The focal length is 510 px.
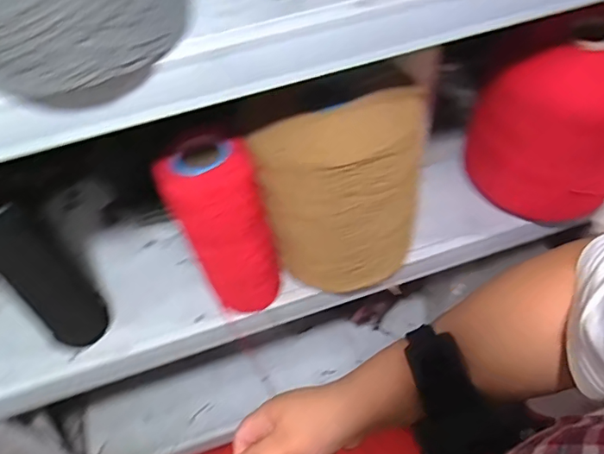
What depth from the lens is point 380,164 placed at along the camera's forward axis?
62.2cm

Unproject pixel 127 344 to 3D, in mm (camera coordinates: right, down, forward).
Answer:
(-286, 195, 830)

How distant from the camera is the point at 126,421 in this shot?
1.126 m

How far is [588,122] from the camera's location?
70.2 centimetres

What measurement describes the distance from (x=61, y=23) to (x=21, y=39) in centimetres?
3.3

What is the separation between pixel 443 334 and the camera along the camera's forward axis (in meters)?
0.367

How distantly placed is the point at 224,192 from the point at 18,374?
459 millimetres

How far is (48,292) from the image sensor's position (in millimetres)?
737

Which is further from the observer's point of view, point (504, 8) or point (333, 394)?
point (504, 8)

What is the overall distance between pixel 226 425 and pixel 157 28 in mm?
933

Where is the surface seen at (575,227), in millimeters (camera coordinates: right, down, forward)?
(486, 2, 892)

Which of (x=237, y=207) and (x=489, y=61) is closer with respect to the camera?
(x=237, y=207)

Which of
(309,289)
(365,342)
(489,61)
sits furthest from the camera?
(365,342)

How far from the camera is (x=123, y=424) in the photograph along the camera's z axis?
112.6cm

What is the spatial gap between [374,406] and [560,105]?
0.547 m

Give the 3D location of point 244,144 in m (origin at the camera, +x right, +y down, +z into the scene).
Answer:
(-0.071, -0.101, 0.646)

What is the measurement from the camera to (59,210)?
3.278 ft

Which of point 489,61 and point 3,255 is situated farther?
point 489,61

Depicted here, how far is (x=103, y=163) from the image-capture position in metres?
1.079

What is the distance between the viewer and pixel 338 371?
1.183 meters

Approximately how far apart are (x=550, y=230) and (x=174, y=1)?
0.710 metres

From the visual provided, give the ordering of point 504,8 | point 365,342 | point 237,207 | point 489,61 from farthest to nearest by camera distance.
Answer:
point 365,342 > point 489,61 > point 237,207 > point 504,8
